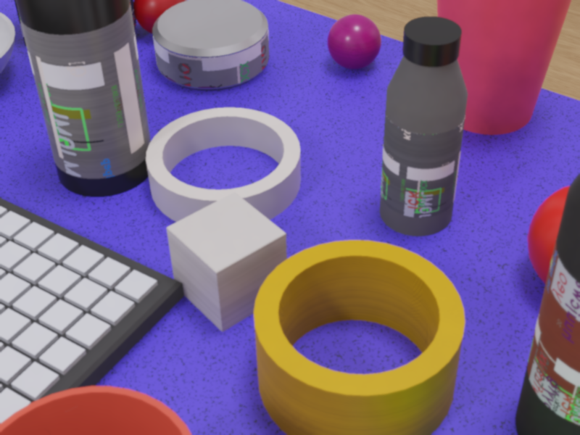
**Who is nearer to the camera, the bottle at [423, 129] or the can at [211, 43]?
1) the bottle
2) the can**
1

**If I'm looking through this camera, how far away is the surface at [213, 414]?
1) 73.4 cm
2) 44.4 cm**
2

**How far does the camera sit from the surface at [528, 395]?
1) 25.1 cm
2) 40.9 cm**
2

**Which of the surface at [306, 112] and the surface at [115, 296] is at the greater distance from the camera?
1) the surface at [306, 112]
2) the surface at [115, 296]**
1

